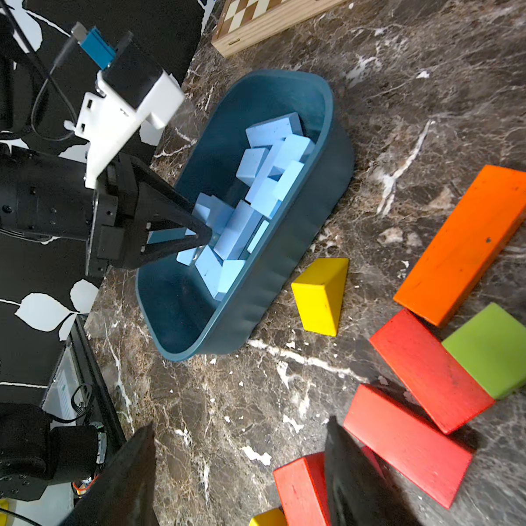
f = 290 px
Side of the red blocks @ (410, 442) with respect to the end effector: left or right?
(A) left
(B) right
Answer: (B)
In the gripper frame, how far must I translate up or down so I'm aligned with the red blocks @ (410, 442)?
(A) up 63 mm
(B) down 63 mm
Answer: (B)
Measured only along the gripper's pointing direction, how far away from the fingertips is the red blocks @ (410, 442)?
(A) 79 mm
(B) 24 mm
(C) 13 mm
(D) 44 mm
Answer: (D)
